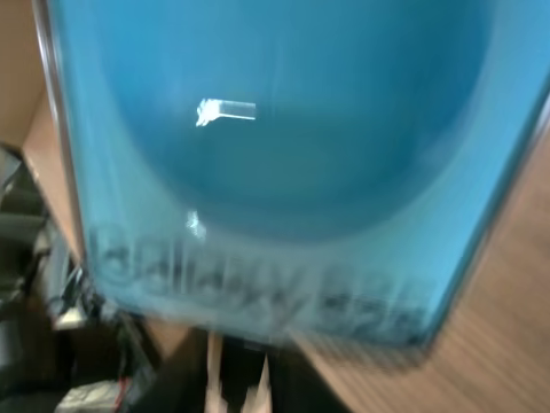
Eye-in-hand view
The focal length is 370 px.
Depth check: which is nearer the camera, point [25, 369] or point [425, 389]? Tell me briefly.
Point [425, 389].

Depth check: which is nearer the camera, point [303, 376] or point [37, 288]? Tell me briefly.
Point [303, 376].

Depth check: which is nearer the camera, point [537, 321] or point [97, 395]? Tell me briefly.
Point [537, 321].

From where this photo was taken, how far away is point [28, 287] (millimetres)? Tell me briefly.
Estimated at 2135mm.

